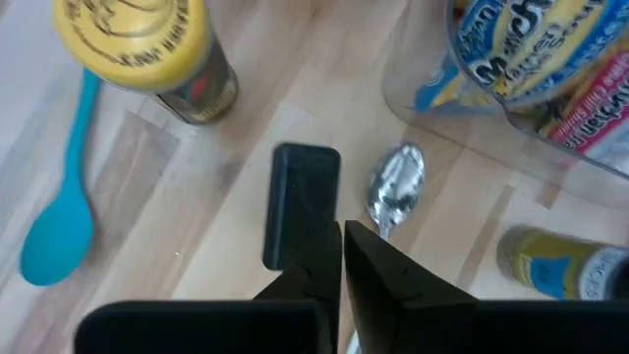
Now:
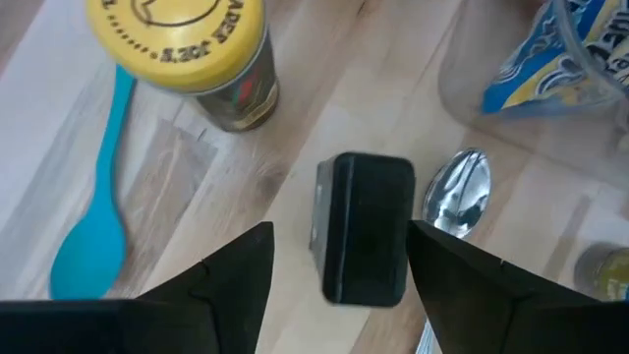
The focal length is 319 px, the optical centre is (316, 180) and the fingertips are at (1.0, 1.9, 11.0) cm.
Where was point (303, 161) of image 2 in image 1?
[259, 152]
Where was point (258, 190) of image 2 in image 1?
[219, 177]
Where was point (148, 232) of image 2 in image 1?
[115, 214]
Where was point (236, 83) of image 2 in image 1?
[188, 83]
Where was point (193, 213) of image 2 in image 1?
[158, 198]
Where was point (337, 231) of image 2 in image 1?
[273, 215]
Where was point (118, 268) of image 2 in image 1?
[86, 249]
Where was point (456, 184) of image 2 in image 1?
[392, 174]
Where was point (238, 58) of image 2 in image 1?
[187, 62]
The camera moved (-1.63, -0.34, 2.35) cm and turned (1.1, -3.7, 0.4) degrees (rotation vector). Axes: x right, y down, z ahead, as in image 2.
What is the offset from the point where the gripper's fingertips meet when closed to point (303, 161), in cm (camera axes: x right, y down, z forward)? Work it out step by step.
Same point in image 1: (259, 152)
Lens distortion: small
Corrected for the turn = (259, 152) rotated by (-1.1, 3.7, -0.4) degrees = (280, 159)
Disparity in x = 280 - 303 = -23 px
Pixels from centre = 280 - 316 = -36 px
Depth = (focal length × move right - pixels from centre × move ahead) / disparity = (319 × (-1.63) - (-36) × 2.35) / (-23) = (-519.97 - (-84.6)) / (-23) = -435.37 / (-23) = 18.9 cm
Right of the camera = (x - centre x) × depth / focal length = (303 - 316) × 18.9 / 319 = -0.8 cm
Down from the camera = (y - centre y) × depth / focal length = (161 - 180) × 18.9 / 319 = -1.1 cm
Offset = (right, down, depth) - fingertips = (-0.8, -1.1, 18.9) - (1.0, 1.9, 11.0) = (-1.8, -3.0, 7.9) cm
Would closing now pinch that exact spot? no
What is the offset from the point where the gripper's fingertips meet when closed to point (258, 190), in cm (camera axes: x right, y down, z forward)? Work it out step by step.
Same point in image 1: (219, 177)
Lens distortion: small
Corrected for the turn = (219, 177) rotated by (-1.1, 3.7, -0.4) degrees = (241, 184)
Disparity in x = 241 - 258 = -17 px
Pixels from centre = 241 - 316 = -75 px
Depth = (focal length × move right - pixels from centre × move ahead) / disparity = (319 × (-1.63) - (-75) × 2.35) / (-17) = (-519.97 - (-176.25)) / (-17) = -343.72 / (-17) = 20.2 cm
Right of the camera = (x - centre x) × depth / focal length = (258 - 316) × 20.2 / 319 = -3.7 cm
Down from the camera = (y - centre y) × depth / focal length = (190 - 180) × 20.2 / 319 = 0.6 cm
Offset = (right, down, depth) - fingertips = (-3.7, 0.6, 20.2) - (1.0, 1.9, 11.0) = (-4.7, -1.3, 9.2) cm
Would closing now pinch that exact spot? no
